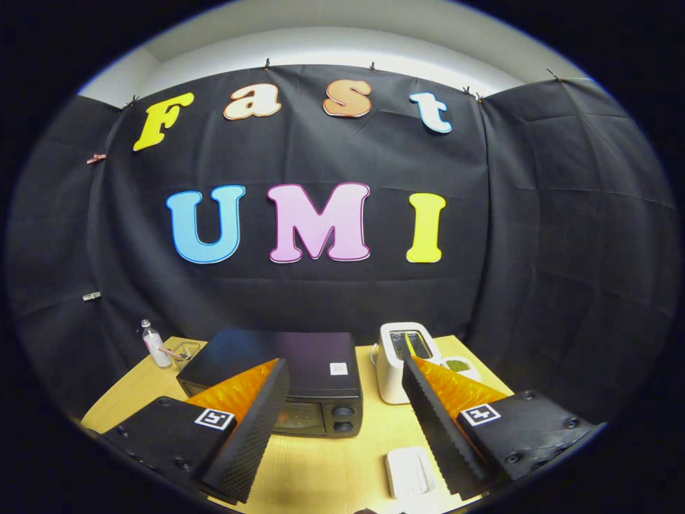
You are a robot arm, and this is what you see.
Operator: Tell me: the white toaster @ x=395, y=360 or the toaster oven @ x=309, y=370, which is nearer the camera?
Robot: toaster oven
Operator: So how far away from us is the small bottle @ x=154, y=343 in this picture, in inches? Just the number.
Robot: 18.5
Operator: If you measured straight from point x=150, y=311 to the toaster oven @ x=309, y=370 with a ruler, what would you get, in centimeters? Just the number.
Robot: 82.4
